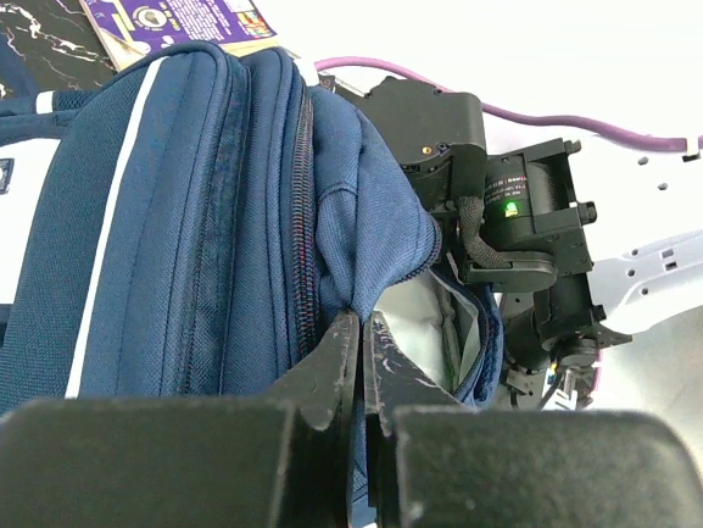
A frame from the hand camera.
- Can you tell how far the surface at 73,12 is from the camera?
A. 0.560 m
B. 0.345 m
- A
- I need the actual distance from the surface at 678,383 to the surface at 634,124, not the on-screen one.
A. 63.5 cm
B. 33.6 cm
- B
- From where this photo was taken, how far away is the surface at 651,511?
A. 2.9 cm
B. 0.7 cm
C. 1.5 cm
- A
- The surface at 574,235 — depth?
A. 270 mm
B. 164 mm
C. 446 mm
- A
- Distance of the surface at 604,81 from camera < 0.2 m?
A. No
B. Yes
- A
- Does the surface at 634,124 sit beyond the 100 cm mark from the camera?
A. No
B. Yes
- A
